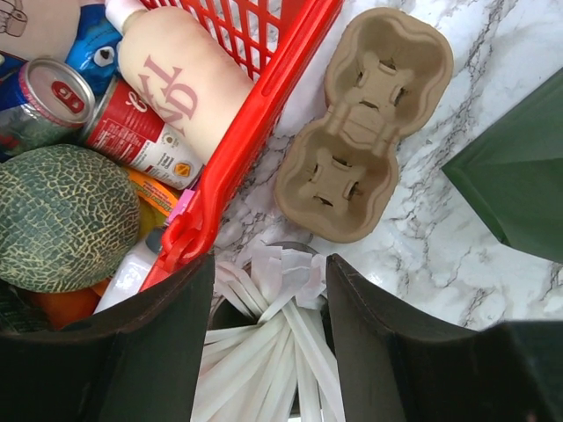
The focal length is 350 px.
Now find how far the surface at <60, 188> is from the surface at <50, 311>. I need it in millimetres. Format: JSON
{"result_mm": 117}

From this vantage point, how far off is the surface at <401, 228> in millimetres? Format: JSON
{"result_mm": 383}

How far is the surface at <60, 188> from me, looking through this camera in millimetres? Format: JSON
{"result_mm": 240}

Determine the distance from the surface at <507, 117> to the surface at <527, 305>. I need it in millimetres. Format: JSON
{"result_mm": 209}

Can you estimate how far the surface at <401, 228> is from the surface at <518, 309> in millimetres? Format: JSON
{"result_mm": 161}

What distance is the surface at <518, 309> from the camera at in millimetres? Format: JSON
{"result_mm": 383}

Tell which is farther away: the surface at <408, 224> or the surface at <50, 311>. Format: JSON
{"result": "surface at <408, 224>"}

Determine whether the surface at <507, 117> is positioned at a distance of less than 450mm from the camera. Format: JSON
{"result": true}

